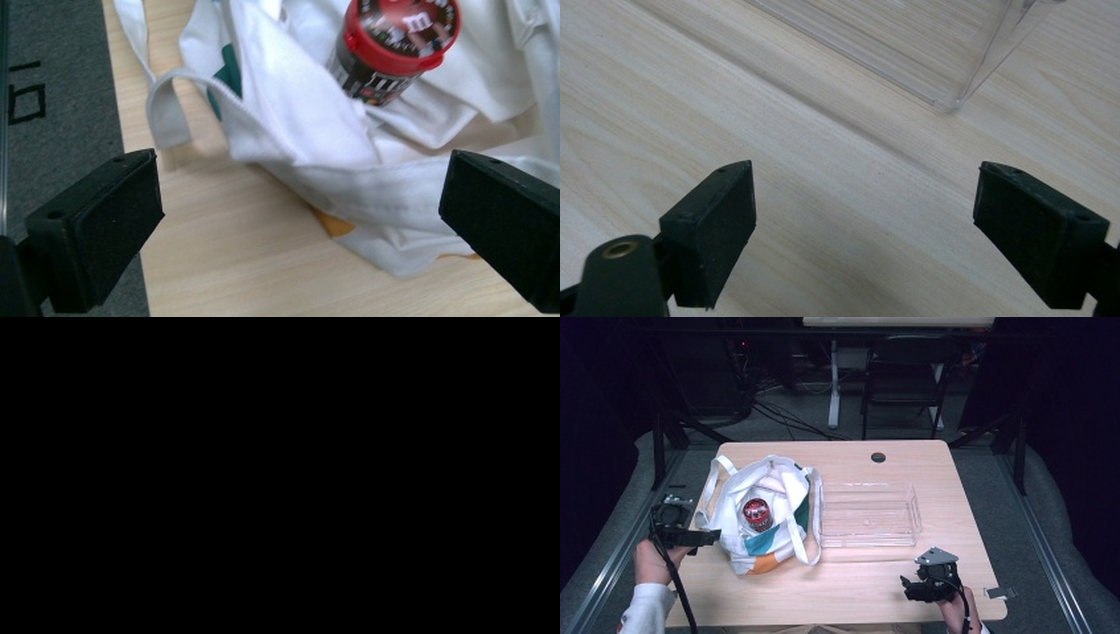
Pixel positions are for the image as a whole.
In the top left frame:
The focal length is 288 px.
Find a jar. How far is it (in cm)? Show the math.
Position in the image: (389, 45)
Opposite edges: (336, 53), (444, 53)
Size in pixels = 444 - 336 = 108 px
Real size: about 6.2 cm
Distance = focal length * real size / size in pixels = 288 * 6.2 / 108 = 16.5 cm
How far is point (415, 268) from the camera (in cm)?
19.6
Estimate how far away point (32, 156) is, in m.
0.889
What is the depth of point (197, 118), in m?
0.234
